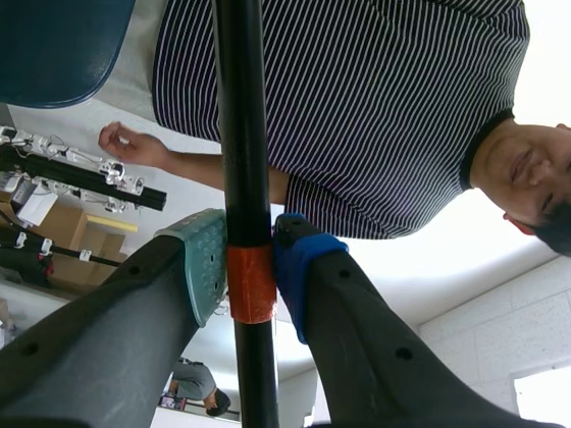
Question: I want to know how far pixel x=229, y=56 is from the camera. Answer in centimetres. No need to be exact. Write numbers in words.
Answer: Ten centimetres

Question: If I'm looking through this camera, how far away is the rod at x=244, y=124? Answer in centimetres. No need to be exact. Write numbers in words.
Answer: Eleven centimetres

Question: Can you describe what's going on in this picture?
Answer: A gripper's two dark fingers close around a black rod at an orange-red band, in a pale room seen at an odd angle. A person in a dark striped T-shirt is close by, and another person is partly visible at the bottom. Mechanical equipment and a cardboard box are off to the left.

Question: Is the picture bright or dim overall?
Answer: It's bright overall, with some pale areas on the right washed out to white.

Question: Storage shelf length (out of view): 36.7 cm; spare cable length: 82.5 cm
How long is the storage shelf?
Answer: The storage shelf is 36.7 cm long.

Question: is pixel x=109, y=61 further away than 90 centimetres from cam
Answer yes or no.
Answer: No

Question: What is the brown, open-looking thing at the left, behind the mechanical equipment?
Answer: It looks like a cardboard box.

